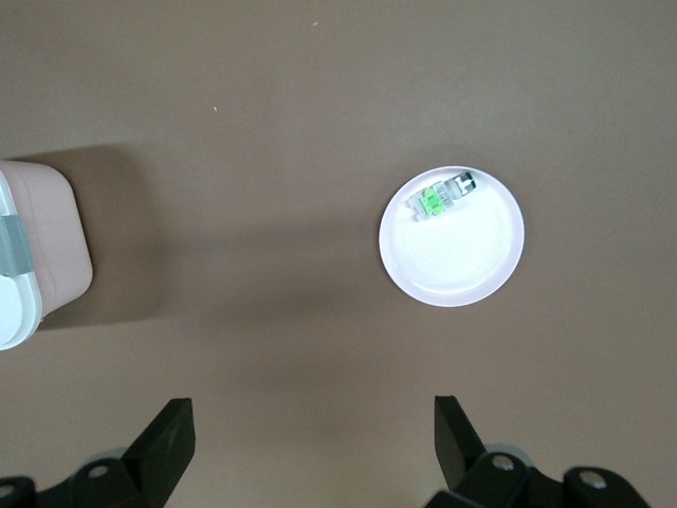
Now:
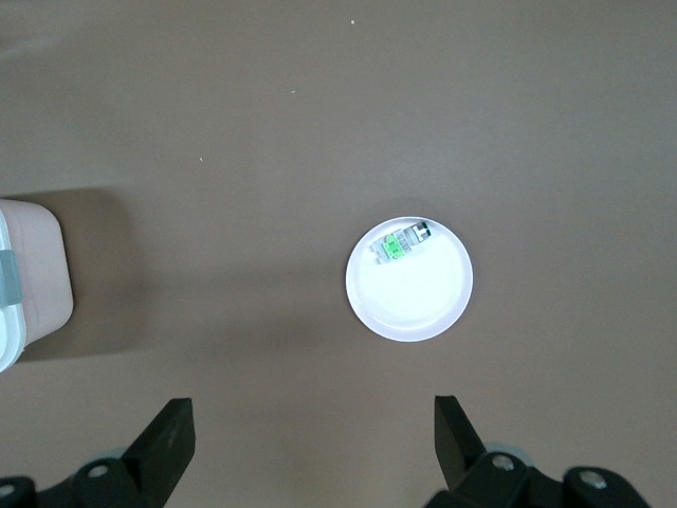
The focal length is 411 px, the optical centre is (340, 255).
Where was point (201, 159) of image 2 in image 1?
[215, 108]
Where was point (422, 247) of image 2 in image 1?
[466, 201]
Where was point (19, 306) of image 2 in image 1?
[32, 275]
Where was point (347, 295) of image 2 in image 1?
[381, 257]
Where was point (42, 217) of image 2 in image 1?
[51, 179]
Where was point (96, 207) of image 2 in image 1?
[107, 167]
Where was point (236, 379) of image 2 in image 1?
[263, 347]
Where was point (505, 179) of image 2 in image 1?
[565, 118]
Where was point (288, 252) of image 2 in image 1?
[314, 210]
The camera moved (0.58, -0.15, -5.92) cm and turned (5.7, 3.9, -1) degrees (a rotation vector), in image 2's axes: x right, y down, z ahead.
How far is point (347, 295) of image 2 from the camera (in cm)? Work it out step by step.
Same point in image 1: (381, 257)
Lens distortion: small
With the camera's turn undone = (381, 257) rotated by (-5.7, -3.9, 1) degrees = (353, 298)
Shift in x = 353 - 347 = 6 px, too small to triangulate
Depth by eye ≈ 60.3 cm
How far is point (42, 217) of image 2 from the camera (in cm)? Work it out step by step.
Same point in image 1: (51, 179)
Lens distortion: small
With the camera's turn undone = (51, 179) rotated by (-5.7, -3.9, 1) degrees = (13, 212)
Shift in x = 13 - 42 = -29 px
Pixels from centre = 13 - 340 = -327 px
Depth = (focal length × move right - pixels from centre × move ahead) / shift = (411 × 0.58 - (-327) × (-5.92)) / (-29) = (238.38 - 1935.84) / (-29) = -1697.46 / (-29) = 58.5 cm
